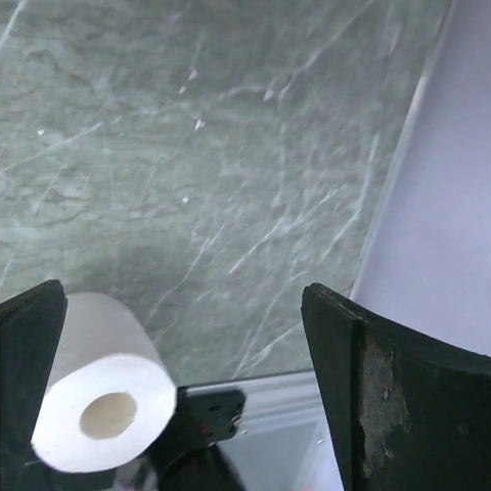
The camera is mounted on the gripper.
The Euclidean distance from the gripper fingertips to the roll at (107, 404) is 20.2 centimeters.
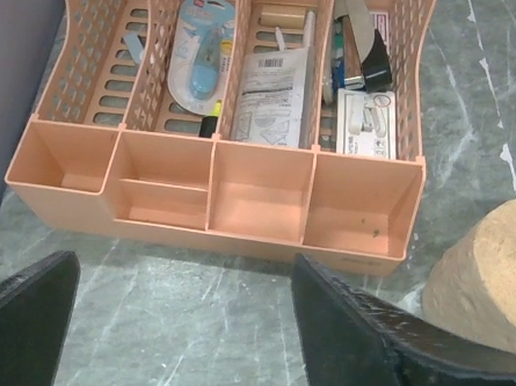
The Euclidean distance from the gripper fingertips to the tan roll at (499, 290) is 23.0 centimeters.
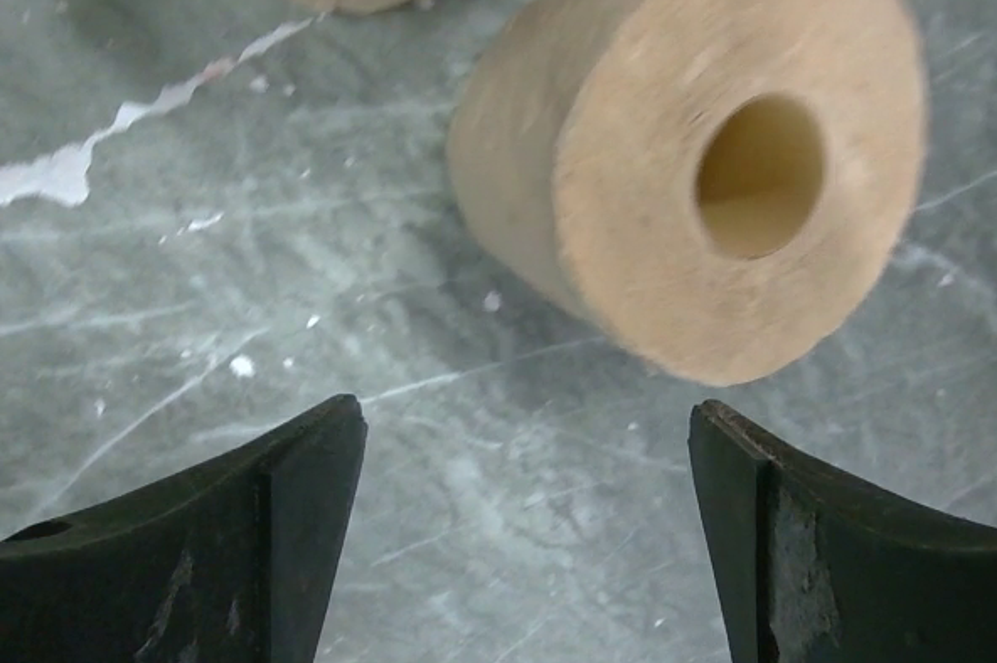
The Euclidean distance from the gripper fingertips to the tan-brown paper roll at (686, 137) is 7.0 centimeters.
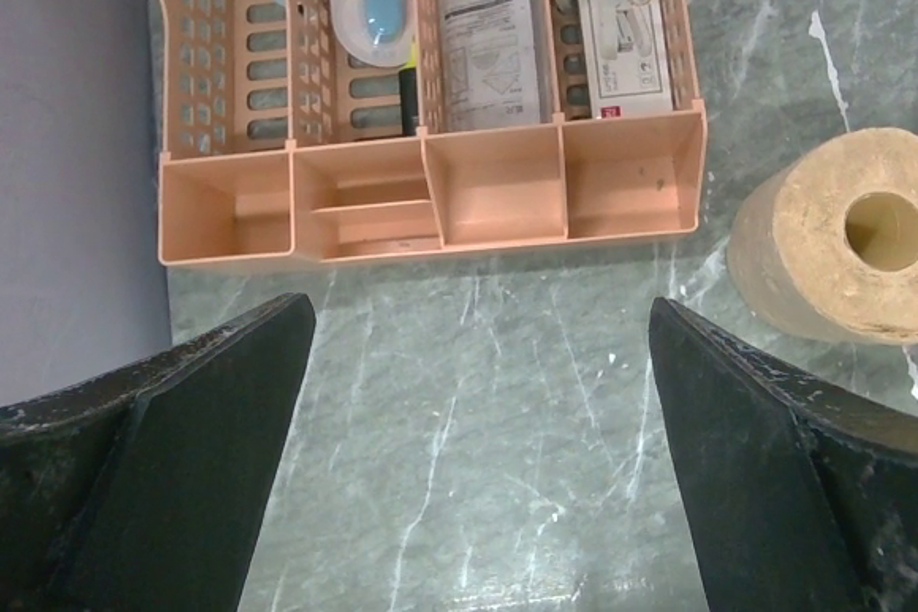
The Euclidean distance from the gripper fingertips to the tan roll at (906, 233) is 28.3 centimeters.
